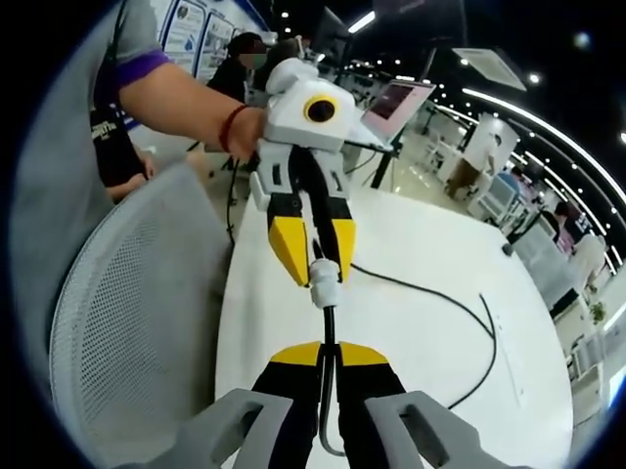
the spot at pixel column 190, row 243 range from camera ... 9.5 inches
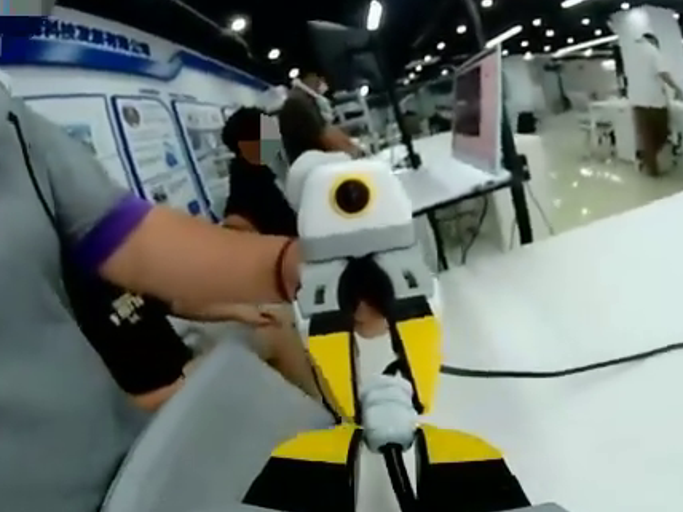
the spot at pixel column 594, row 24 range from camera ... 135.1 inches
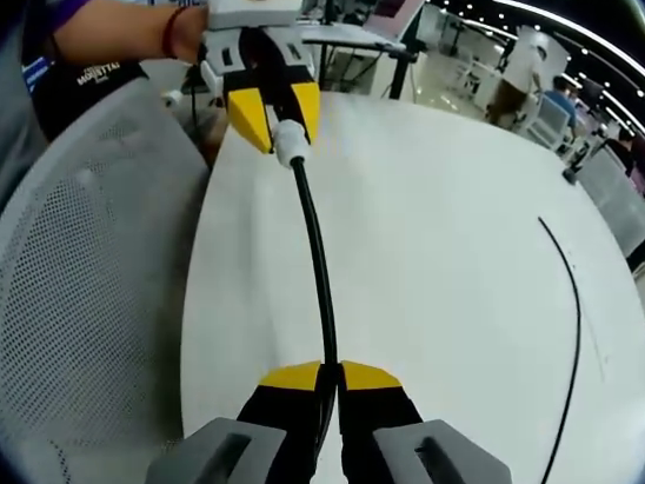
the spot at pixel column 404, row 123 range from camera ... 17.9 inches
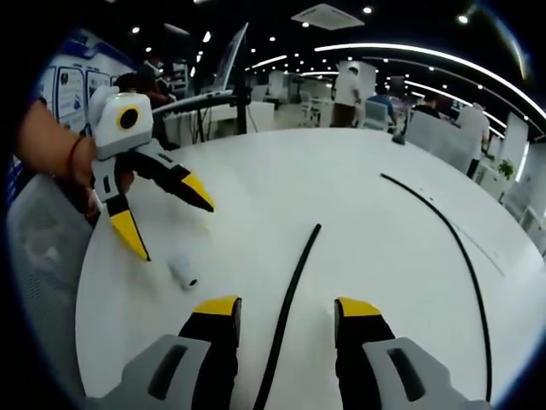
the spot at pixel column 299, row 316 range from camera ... 5.0 inches
